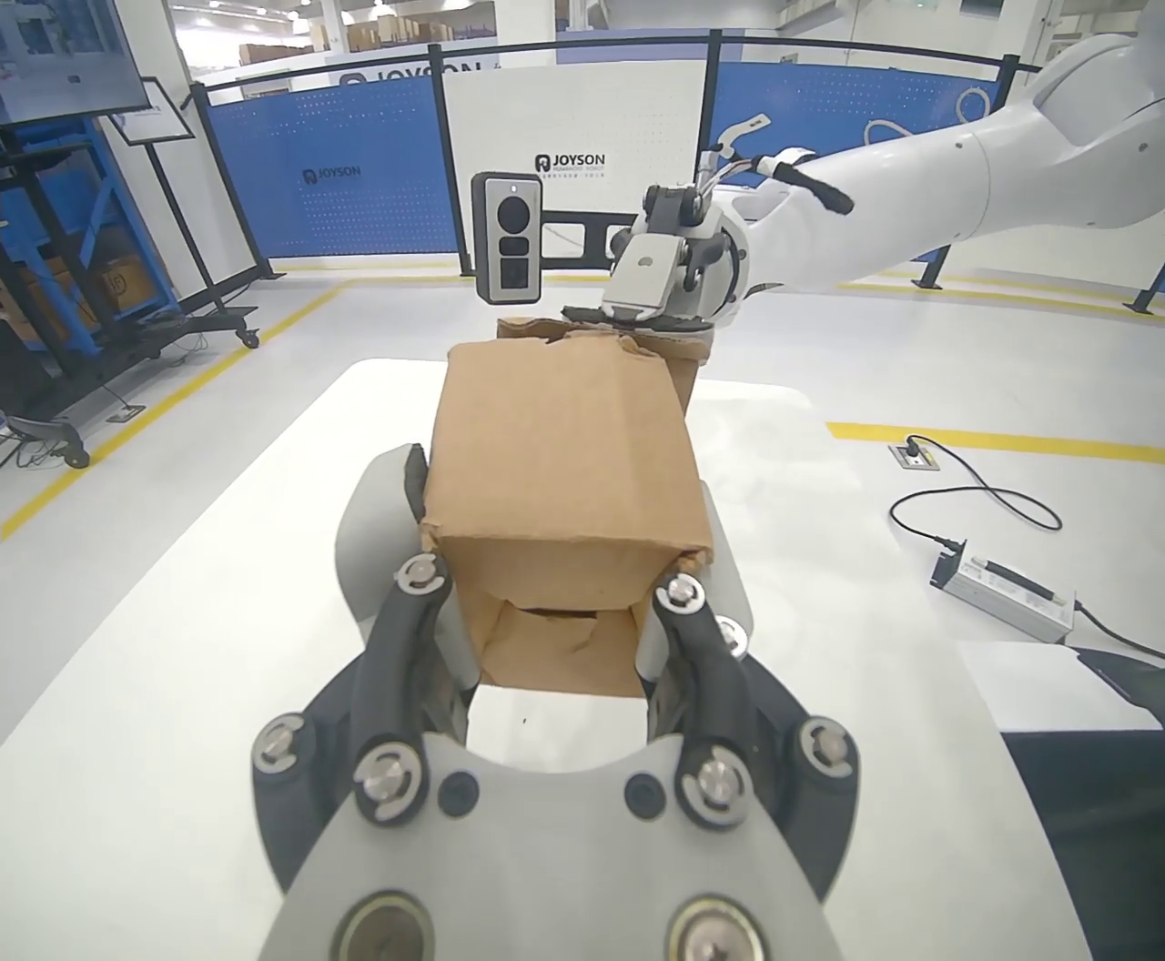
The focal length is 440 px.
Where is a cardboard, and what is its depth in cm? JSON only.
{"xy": [564, 495], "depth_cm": 10.0}
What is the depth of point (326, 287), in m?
2.801
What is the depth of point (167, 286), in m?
2.260
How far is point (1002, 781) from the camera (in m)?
0.219
